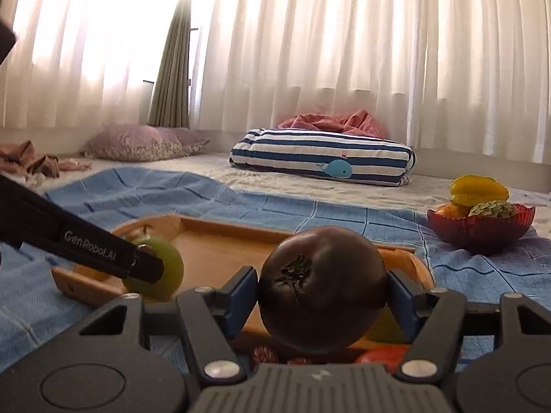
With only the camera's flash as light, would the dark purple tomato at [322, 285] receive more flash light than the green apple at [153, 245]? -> Yes
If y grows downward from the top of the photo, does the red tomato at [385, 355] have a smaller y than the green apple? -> No
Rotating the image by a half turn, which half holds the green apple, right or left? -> Right
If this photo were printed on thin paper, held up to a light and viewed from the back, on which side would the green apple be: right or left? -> Right
